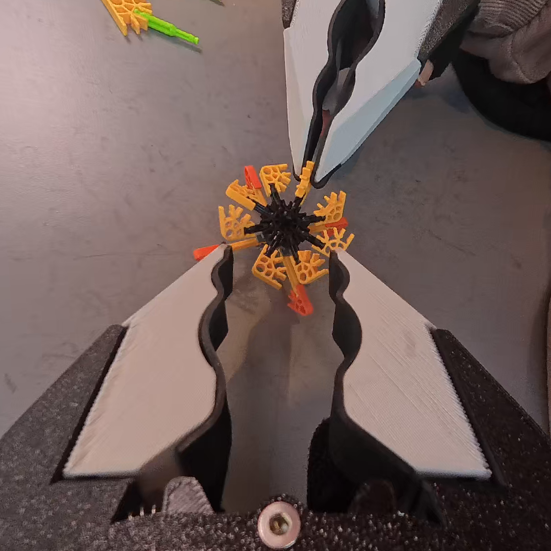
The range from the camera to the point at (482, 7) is 25.1 cm.
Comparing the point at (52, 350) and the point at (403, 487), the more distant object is the point at (52, 350).
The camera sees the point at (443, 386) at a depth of 7.7 cm.
